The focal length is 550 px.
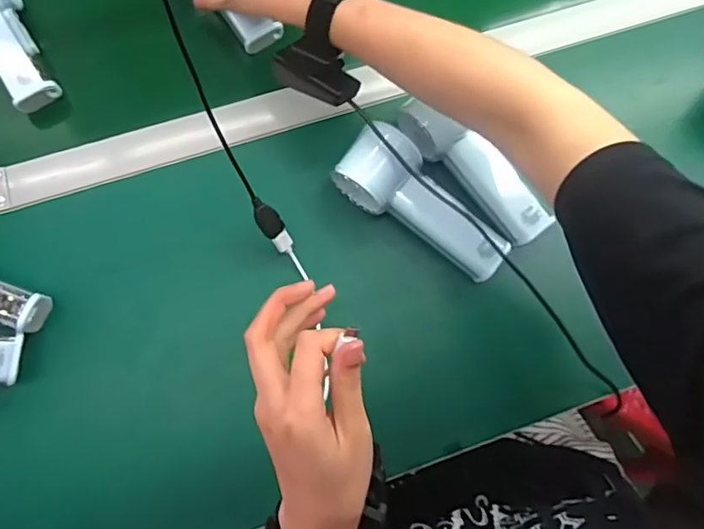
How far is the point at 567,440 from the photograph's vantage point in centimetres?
61.5

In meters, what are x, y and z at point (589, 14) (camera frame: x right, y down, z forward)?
(0.334, -0.354, 0.758)

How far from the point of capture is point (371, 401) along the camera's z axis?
1.517 ft

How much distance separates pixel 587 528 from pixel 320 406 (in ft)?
0.509

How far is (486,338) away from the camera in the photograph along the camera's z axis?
48.4 centimetres

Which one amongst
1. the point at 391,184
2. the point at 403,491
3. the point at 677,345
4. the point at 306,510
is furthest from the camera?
the point at 403,491

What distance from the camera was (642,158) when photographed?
31.1cm

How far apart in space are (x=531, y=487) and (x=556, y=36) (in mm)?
616

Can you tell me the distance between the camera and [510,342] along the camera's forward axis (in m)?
0.482

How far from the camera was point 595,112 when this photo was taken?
0.342m

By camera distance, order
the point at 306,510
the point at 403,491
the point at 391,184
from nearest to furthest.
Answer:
the point at 306,510
the point at 391,184
the point at 403,491

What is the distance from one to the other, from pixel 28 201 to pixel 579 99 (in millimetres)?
440

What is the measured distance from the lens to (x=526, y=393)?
1.569 ft

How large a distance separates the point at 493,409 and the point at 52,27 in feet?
2.494

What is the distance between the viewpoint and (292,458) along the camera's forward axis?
0.314 metres

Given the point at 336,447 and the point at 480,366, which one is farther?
the point at 480,366

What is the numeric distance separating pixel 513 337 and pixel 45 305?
0.380 m

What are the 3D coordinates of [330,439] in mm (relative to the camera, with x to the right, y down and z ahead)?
(-13, 91, 312)

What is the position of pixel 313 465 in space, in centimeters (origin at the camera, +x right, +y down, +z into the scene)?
(-2.2, 10.3, 30.7)

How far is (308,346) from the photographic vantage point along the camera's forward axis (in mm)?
310

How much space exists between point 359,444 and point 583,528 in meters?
0.125

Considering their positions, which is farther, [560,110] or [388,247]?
[388,247]

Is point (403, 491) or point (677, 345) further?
point (403, 491)
